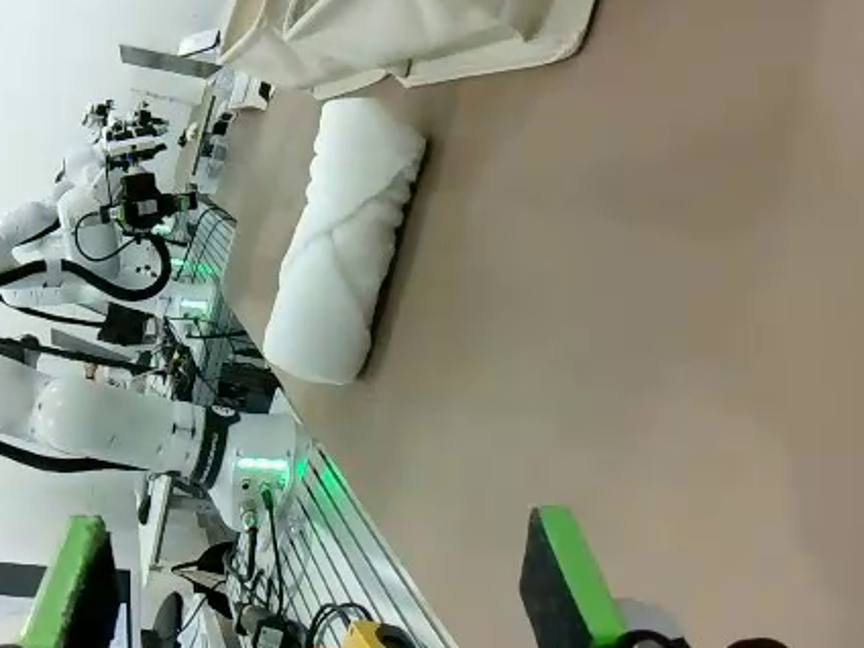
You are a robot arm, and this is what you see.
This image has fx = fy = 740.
Let's figure out how wide the white towel located at (367, 155) is. Give it in metres.
0.076 meters
Along its longest axis, how long is the white towel located at (367, 155) in metres?
0.209 meters
